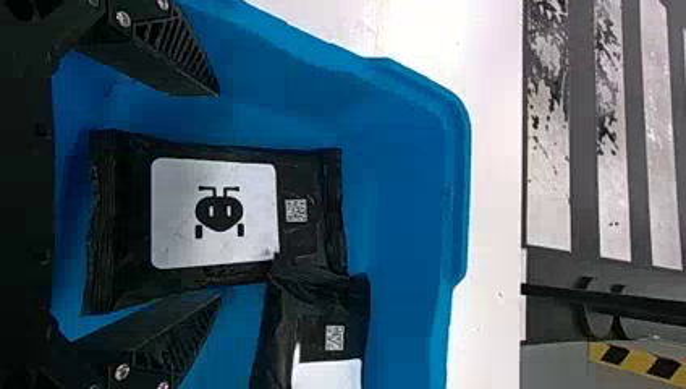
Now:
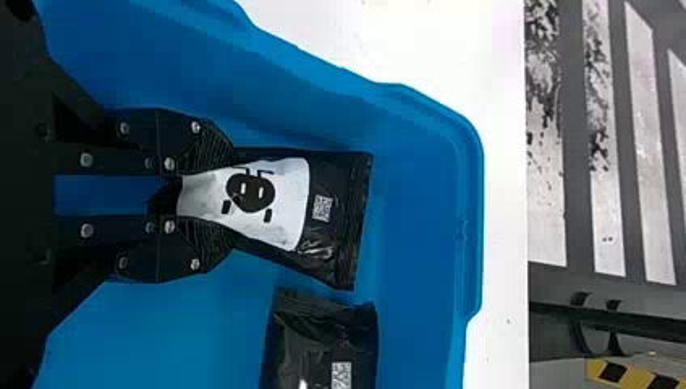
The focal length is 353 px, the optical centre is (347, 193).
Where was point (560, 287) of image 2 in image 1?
[564, 272]
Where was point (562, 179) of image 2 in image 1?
[568, 163]
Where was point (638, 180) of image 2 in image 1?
[647, 164]
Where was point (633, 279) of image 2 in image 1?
[639, 264]
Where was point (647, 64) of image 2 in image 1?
[661, 44]
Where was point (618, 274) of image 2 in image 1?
[624, 259]
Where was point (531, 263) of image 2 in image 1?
[534, 247]
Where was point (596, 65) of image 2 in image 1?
[606, 47]
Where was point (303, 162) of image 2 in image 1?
moved
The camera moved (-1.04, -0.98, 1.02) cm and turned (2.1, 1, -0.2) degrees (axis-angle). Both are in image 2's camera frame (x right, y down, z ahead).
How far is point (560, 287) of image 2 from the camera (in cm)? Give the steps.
Same point in image 1: (564, 272)
Lens distortion: small
Corrected for the turn = (564, 272) rotated by (-2.1, -1, 0.2) degrees = (557, 286)
Shift in x = 557 - 560 = -3 px, too small to triangulate
Depth by eye ≈ 181.9 cm
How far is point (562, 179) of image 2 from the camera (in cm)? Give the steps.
Same point in image 1: (568, 163)
Lens distortion: small
Corrected for the turn = (568, 163) rotated by (-2.1, -1, 0.2) degrees = (559, 177)
Shift in x = 559 - 562 = -3 px, too small to triangulate
Depth by eye ≈ 197.2 cm
